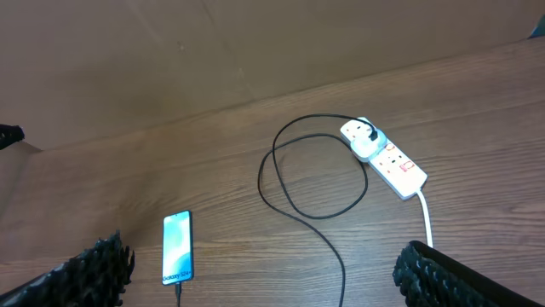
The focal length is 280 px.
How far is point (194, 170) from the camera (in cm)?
73.7
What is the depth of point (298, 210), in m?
0.602
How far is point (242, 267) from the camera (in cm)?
57.8
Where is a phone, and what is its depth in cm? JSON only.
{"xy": [176, 234], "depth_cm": 65.4}
